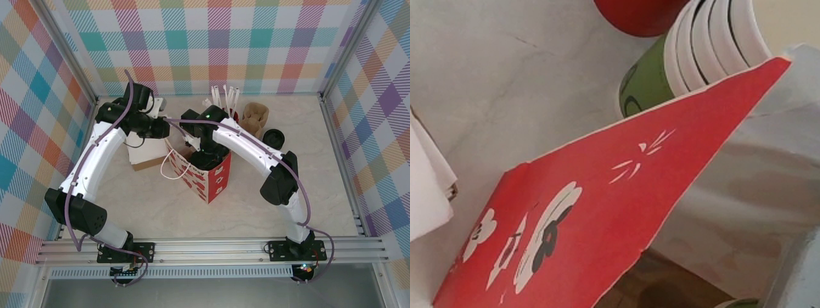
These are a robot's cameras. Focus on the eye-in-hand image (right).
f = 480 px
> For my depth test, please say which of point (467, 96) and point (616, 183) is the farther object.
Point (467, 96)
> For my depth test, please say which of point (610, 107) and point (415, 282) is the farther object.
Point (610, 107)
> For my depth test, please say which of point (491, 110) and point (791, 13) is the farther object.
Point (491, 110)
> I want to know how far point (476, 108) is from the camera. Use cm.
34.4 centimeters
